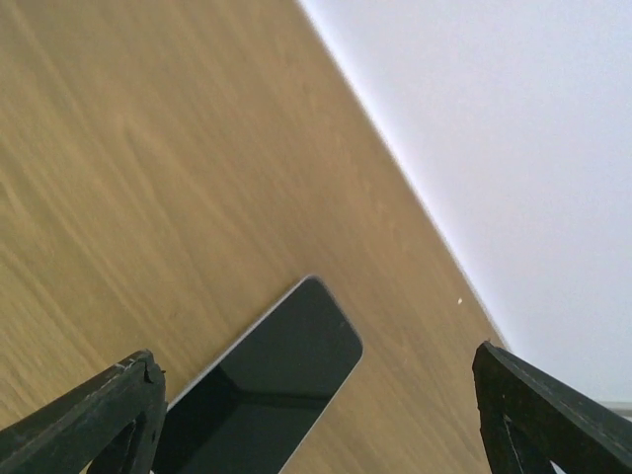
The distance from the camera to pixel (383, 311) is 0.32 metres.
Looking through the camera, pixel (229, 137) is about 0.26 metres away.
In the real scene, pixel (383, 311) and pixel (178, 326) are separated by 0.17 metres, point to point.
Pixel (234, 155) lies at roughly 0.26 metres from the camera.
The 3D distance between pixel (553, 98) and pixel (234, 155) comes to 0.27 metres.
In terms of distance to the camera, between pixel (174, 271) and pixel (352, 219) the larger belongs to pixel (352, 219).
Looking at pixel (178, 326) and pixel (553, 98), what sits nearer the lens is pixel (178, 326).
